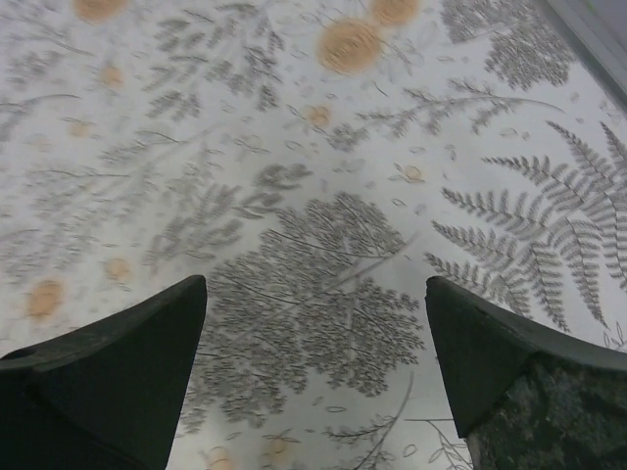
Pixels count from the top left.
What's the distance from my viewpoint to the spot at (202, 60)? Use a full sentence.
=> The spot at (202, 60) is at a depth of 252 millimetres.
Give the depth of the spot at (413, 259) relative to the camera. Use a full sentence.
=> Along the camera's viewing axis, the spot at (413, 259) is 205 millimetres out.
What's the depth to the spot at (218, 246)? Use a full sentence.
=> The distance between the lens and the spot at (218, 246) is 218 millimetres.
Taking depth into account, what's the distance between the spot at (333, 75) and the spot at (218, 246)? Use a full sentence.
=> As the crow flies, the spot at (333, 75) to the spot at (218, 246) is 127 millimetres.
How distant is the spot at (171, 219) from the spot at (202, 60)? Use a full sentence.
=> As the crow flies, the spot at (202, 60) to the spot at (171, 219) is 111 millimetres.
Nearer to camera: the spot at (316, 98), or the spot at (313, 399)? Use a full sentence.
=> In the comparison between the spot at (316, 98) and the spot at (313, 399), the closer to the camera is the spot at (313, 399).
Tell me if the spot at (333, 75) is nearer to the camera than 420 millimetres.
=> Yep
